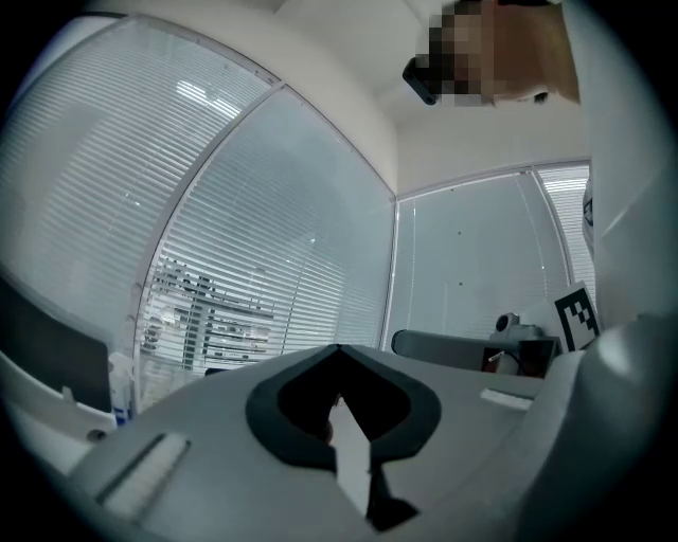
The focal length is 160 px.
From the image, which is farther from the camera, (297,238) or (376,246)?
(376,246)

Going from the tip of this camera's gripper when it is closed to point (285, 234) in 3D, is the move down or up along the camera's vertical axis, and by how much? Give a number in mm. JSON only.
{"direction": "up", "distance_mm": 185}

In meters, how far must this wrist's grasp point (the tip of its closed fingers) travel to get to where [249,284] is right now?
0.49

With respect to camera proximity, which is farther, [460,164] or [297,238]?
[460,164]

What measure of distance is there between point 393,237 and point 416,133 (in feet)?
4.17

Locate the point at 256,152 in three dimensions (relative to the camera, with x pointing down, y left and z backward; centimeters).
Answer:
(-44.0, 31.2, -48.7)

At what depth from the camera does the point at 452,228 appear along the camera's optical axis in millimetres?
909

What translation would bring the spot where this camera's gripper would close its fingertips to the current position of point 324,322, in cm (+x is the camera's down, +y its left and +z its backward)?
(19.0, 7.6, -59.3)

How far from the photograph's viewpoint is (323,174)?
71.8 centimetres

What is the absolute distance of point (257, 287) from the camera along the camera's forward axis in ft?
1.66

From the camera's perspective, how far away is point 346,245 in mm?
818

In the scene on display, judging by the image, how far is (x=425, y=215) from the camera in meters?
1.07

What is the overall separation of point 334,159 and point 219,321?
0.91m

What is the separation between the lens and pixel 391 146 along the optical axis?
4.374ft

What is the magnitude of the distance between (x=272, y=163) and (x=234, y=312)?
0.57 m

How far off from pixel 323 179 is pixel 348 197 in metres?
0.18

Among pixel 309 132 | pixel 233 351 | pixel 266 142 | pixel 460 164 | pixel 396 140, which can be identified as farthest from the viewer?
pixel 396 140

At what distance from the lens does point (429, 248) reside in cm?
98.9

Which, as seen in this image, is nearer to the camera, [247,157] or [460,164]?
[247,157]

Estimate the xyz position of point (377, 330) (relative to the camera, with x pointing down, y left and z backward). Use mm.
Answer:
(410, -251, -1003)

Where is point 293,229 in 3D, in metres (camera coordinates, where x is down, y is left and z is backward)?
(-0.158, 0.180, -0.608)

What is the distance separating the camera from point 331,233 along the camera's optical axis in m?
0.75

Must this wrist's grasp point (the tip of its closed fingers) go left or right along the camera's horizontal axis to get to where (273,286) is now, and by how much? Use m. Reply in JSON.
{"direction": "left", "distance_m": 0.243}

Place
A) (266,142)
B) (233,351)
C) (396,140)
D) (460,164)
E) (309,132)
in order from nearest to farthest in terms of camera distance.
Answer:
(233,351)
(266,142)
(309,132)
(460,164)
(396,140)

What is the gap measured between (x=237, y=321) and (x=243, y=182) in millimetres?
467

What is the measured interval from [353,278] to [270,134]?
0.78 m

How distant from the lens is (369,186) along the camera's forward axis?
3.249 ft
